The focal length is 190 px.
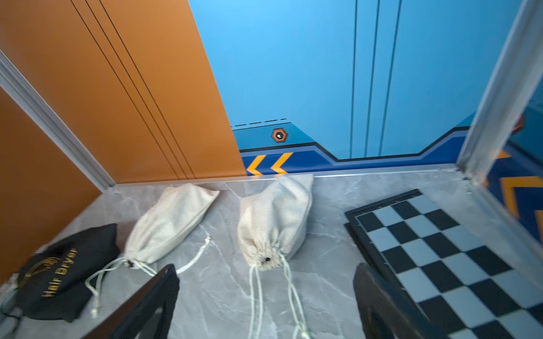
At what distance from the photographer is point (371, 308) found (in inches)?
3.20

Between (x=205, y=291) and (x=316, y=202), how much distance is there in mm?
300

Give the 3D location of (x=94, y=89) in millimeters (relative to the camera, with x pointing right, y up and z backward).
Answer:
(-499, 208, -553)

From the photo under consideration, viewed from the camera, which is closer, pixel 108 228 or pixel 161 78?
pixel 108 228

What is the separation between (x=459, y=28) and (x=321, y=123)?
28.7 cm

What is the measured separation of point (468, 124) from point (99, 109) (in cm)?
99.9

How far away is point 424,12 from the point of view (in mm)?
341

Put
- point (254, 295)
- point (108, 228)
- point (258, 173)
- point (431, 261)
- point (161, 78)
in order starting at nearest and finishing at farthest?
point (431, 261) → point (254, 295) → point (108, 228) → point (161, 78) → point (258, 173)

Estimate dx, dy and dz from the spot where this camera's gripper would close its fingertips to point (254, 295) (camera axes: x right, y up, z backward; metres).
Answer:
(-0.020, -0.167, -0.247)

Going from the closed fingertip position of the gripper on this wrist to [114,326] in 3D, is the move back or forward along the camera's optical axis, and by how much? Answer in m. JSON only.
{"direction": "back", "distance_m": 0.035}

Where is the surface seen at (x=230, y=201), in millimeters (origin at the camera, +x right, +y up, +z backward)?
(-101, -96, -543)

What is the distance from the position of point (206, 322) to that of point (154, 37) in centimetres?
56.7

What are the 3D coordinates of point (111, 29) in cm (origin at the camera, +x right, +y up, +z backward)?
(-36.7, 30.1, -45.2)

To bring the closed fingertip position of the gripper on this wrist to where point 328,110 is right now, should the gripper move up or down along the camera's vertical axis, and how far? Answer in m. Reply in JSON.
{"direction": "up", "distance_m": 0.178}

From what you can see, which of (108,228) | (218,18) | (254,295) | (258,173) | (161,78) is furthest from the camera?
(258,173)

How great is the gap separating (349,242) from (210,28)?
511 millimetres

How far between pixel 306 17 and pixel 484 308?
1.635ft

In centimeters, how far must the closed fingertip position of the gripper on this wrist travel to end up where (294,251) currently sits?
27.7

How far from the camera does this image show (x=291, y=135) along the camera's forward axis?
53.1 cm

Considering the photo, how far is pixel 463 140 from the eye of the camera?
0.457 m

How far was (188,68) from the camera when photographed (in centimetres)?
47.4

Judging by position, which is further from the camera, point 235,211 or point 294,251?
point 235,211

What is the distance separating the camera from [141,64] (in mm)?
487

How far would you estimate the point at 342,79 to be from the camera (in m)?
0.428

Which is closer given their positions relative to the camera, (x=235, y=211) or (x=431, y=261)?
(x=431, y=261)

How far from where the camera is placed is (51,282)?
392 mm

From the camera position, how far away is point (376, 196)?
44.4 cm
